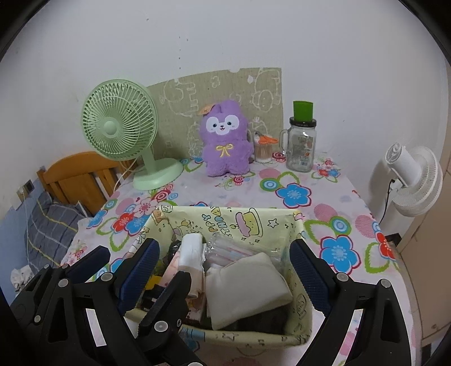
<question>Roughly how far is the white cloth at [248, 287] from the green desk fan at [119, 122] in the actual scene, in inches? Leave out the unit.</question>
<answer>15.3</answer>
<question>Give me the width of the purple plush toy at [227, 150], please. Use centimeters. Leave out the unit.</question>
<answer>11.8</answer>
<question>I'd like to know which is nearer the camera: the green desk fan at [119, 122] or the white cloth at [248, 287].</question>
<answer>white cloth</answer>
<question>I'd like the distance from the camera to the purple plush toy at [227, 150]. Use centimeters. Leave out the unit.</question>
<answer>43.4</answer>
